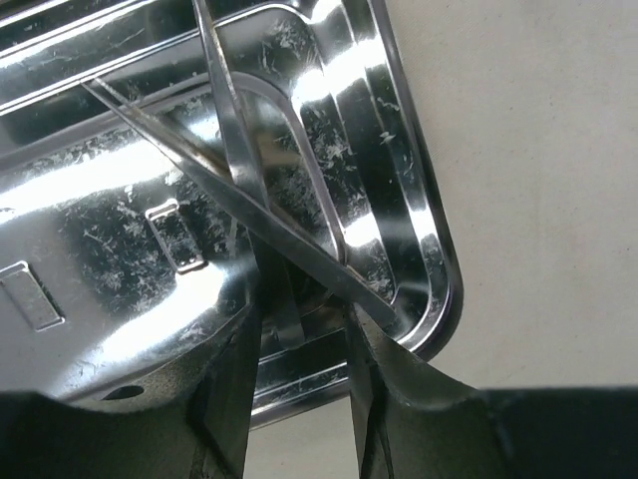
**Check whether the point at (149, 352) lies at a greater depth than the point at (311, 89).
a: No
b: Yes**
b

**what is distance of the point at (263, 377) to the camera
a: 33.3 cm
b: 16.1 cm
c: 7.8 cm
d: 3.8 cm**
b

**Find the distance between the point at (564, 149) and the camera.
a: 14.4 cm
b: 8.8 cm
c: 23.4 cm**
a

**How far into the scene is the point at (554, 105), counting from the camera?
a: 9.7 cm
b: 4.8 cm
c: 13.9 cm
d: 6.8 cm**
c

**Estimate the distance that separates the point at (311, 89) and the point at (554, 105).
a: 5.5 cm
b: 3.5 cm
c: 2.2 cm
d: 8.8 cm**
d

